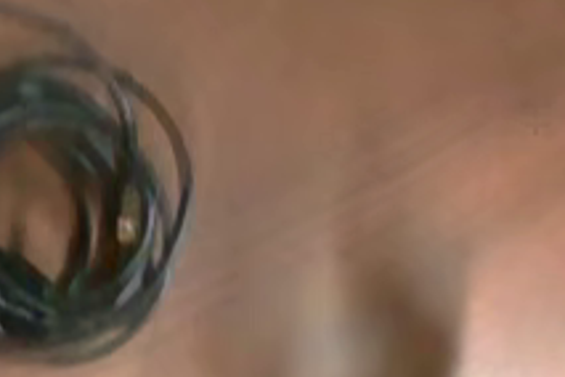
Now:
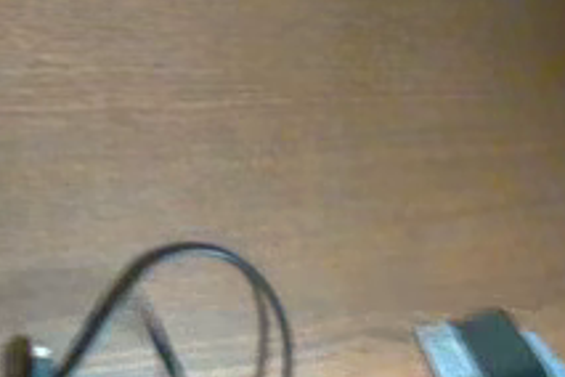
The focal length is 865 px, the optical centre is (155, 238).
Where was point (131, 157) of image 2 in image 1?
[226, 6]
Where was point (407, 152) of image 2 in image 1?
out of view
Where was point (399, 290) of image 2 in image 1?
[525, 65]
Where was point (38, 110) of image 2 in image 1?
out of view
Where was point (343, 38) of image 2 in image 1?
out of view
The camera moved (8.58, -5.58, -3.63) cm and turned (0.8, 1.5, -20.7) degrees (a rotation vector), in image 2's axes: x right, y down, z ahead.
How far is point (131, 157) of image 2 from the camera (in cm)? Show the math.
In image 1: (226, 6)
Lens distortion: small
With the camera's turn undone = (226, 6) rotated by (-0.8, -1.5, 20.7) degrees = (278, 55)
Shift in x = 278 - 131 = 147 px
Pixels from centre = 278 - 155 = 123 px
Depth = (focal length × move right - pixels from centre × move ahead) / shift = (865 × 8.58 - 123 × (-3.63)) / 147 = (7421.7 - (-446.49)) / 147 = 7868.19 / 147 = 53.5 cm
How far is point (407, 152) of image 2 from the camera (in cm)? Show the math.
In image 1: out of view, so can't triangulate
Depth ≈ 65.7 cm
